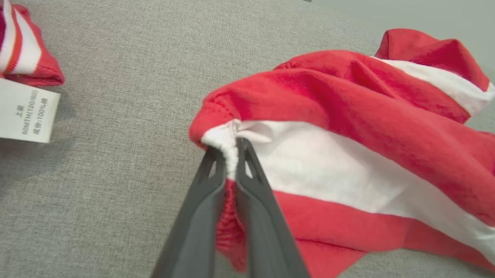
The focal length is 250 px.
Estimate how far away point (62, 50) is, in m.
0.191
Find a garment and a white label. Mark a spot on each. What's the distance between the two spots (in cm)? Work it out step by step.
Garment: pixel (392, 180), depth: about 14.2 cm
White label: pixel (13, 113), depth: about 11.3 cm
Difference in the image plane: about 19.5 cm
Depth difference = 14.2 - 11.3 = 2.9 cm
Distance = sqrt(difference in the image plane^2 + depth difference^2) = sqrt(19.5^2 + 2.9^2) = 19.7 cm
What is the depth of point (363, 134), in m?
0.129
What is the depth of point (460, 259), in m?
0.181
